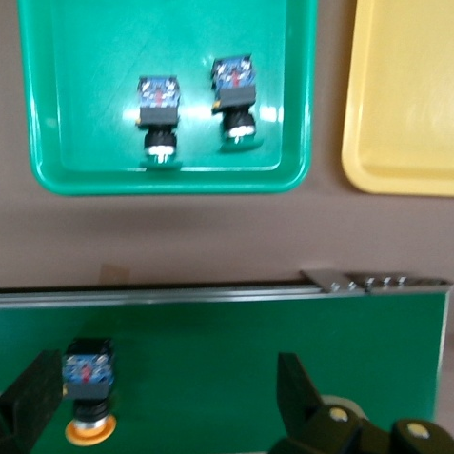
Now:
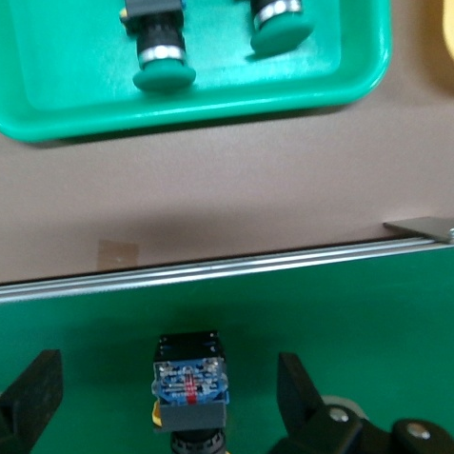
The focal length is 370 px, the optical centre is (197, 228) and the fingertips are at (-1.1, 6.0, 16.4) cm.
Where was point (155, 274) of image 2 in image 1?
[139, 295]
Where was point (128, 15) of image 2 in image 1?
[141, 123]
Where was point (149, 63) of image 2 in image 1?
[153, 156]
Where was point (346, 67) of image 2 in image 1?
[283, 168]
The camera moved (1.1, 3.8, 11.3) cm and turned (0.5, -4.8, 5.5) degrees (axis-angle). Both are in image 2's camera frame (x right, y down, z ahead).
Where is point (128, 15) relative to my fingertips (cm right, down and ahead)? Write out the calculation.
In image 1: (141, 123)
Lens distortion: small
Corrected for the turn = (141, 123) rotated by (-0.5, 4.8, -5.5) degrees = (163, 132)
Parallax in y = 132 - 15 = 117 px
Pixels from centre = 132 - 228 = -96 px
Depth = (focal length * move down - pixels from centre * move ahead) / parallax = (370 * 3.8 - (-96) * 11.3) / 117 = (1406 - (-1084.8)) / 117 = 2490.8 / 117 = 21.3 cm
Right of the camera = (x - centre x) * depth / focal length = (128 - 197) * 21.3 / 370 = -4.0 cm
Down from the camera = (y - centre y) * depth / focal length = (15 - 228) * 21.3 / 370 = -12.3 cm
Offset = (right, down, depth) - fingertips = (-4.0, -12.3, 21.3) - (-1.1, 6.0, 16.4) = (-2.9, -18.3, 4.9) cm
Would the fingertips close on that exact spot? no
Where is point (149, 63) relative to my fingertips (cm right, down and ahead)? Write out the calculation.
In image 1: (153, 156)
Lens distortion: small
Corrected for the turn = (153, 156) rotated by (-0.5, 4.8, -5.5) degrees = (178, 163)
Parallax in y = 163 - 63 = 100 px
Pixels from centre = 163 - 228 = -65 px
Depth = (focal length * move down - pixels from centre * move ahead) / parallax = (370 * 3.8 - (-65) * 11.3) / 100 = (1406 - (-734.5)) / 100 = 2140.5 / 100 = 21.4 cm
Right of the camera = (x - centre x) * depth / focal length = (149 - 197) * 21.4 / 370 = -2.8 cm
Down from the camera = (y - centre y) * depth / focal length = (63 - 228) * 21.4 / 370 = -9.5 cm
Offset = (right, down, depth) - fingertips = (-2.8, -9.5, 21.4) - (-1.1, 6.0, 16.4) = (-1.7, -15.5, 5.0) cm
Would the fingertips close on that exact spot? no
